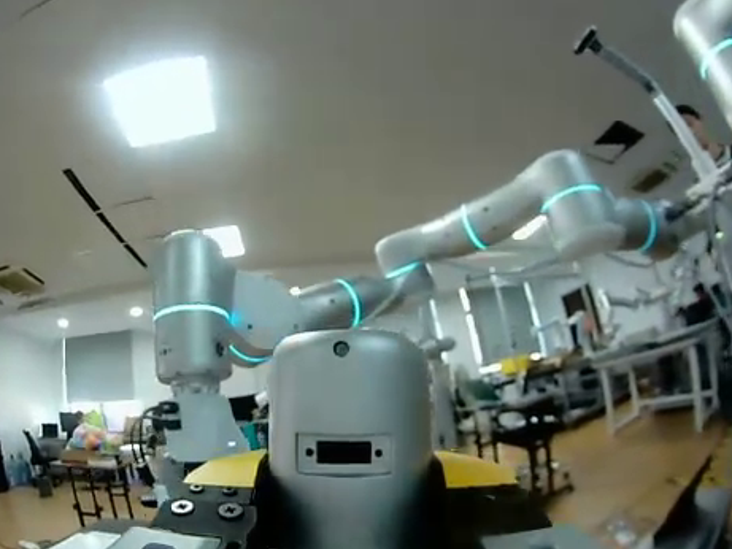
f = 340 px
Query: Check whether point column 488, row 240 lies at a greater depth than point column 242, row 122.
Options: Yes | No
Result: No
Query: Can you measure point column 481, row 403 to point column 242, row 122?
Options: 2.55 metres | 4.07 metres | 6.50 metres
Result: 2.55 metres
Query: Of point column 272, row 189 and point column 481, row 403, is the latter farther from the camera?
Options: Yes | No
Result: No
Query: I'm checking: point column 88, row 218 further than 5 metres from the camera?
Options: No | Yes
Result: No
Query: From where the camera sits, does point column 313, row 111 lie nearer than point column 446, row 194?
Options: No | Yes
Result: Yes
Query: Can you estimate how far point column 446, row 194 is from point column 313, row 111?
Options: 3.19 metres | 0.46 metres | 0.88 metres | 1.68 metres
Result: 1.68 metres
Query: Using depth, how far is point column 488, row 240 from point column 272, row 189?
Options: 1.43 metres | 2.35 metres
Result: 2.35 metres
